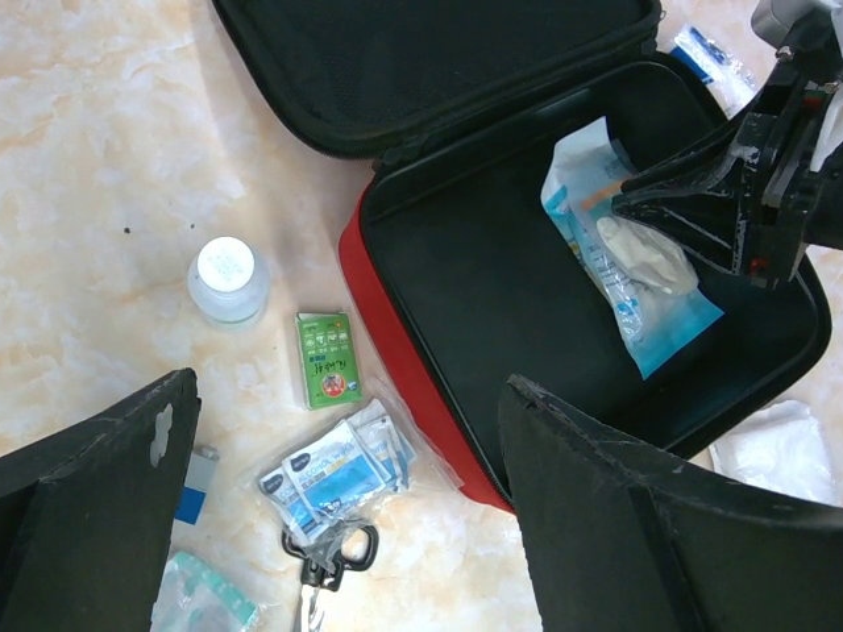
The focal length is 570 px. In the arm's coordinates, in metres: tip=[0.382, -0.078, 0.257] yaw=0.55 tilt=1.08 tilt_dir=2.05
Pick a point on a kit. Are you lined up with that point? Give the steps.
Kit: at (439, 88)
Spot straight below the gripper: (297, 418)
Gap right in the picture ≈ 0.075 m
Gap up in the picture ≈ 0.187 m
Picture right, in the arm's axes = (cos(yaw), sin(yaw)) = (cos(0.55), sin(0.55)) = (0.853, 0.523)
Picture up, in the arm's axes = (-sin(yaw), cos(yaw)) = (-0.523, 0.853)
Move = gap right × picture right + gap up × picture up = 0.075 × (0.853, 0.523) + 0.187 × (-0.523, 0.853) = (-0.034, 0.199) m
New position = tip + move = (0.382, -0.078) + (-0.034, 0.199) = (0.348, 0.121) m
Distance to move = √((-0.034)² + 0.199²) = 0.202 m
Lined up (within 0.02 m)? 0.202 ≥ 0.02, so no
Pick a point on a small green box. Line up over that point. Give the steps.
Small green box: at (331, 378)
Spot straight below the gripper: (297, 418)
Gap right in the picture ≈ 0.020 m
Gap up in the picture ≈ 0.025 m
Picture right, in the arm's axes = (cos(yaw), sin(yaw)) = (cos(0.55), sin(0.55)) = (0.853, 0.523)
Picture up, in the arm's axes = (-sin(yaw), cos(yaw)) = (-0.523, 0.853)
Move = gap right × picture right + gap up × picture up = 0.020 × (0.853, 0.523) + 0.025 × (-0.523, 0.853) = (0.004, 0.032) m
New position = tip + move = (0.382, -0.078) + (0.004, 0.032) = (0.386, -0.046) m
Distance to move = √(0.004² + 0.032²) = 0.032 m
Lined up already (within 0.02 m)? 0.032 ≥ 0.02, so no
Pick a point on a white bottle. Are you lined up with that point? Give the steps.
White bottle: at (229, 277)
Spot straight below the gripper: (297, 418)
Gap right in the picture ≈ -0.040 m
Gap up in the picture ≈ 0.067 m
Picture right, in the arm's axes = (cos(yaw), sin(yaw)) = (cos(0.55), sin(0.55)) = (0.853, 0.523)
Picture up, in the arm's axes = (-sin(yaw), cos(yaw)) = (-0.523, 0.853)
Move = gap right × picture right + gap up × picture up = -0.040 × (0.853, 0.523) + 0.067 × (-0.523, 0.853) = (-0.069, 0.036) m
New position = tip + move = (0.382, -0.078) + (-0.069, 0.036) = (0.313, -0.042) m
Distance to move = √((-0.069)² + 0.036²) = 0.078 m
Lined up (within 0.02 m)? 0.078 ≥ 0.02, so no
